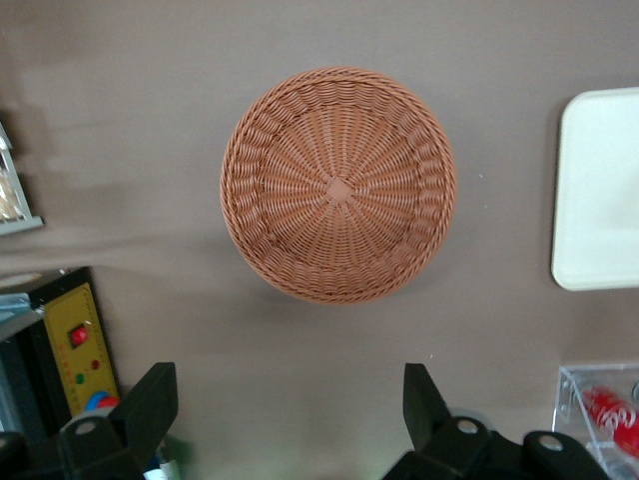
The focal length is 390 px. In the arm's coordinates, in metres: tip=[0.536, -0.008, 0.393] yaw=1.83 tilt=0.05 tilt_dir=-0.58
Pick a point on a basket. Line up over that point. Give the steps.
Basket: at (337, 190)
Where the gripper would land: (322, 227)
Error right in the image ~ 0.022 m
Error up in the image ~ 0.050 m
Image right, in the arm's axes = (cos(yaw), sin(yaw)) = (cos(1.83), sin(1.83)) = (-0.256, 0.967)
Image up, in the arm's axes = (-sin(yaw), cos(yaw)) = (-0.967, -0.256)
Move = error right * image right + error up * image up = 0.022 * (-0.256, 0.967) + 0.050 * (-0.967, -0.256) = (-0.054, 0.008) m
New position = tip + move = (0.536, -0.008) + (-0.054, 0.008) = (0.482, 0.000) m
Length of the move = sqrt((-0.054)**2 + 0.008**2) = 0.055 m
Lined up before the move (within 0.02 m)? 0.055 >= 0.02, so no
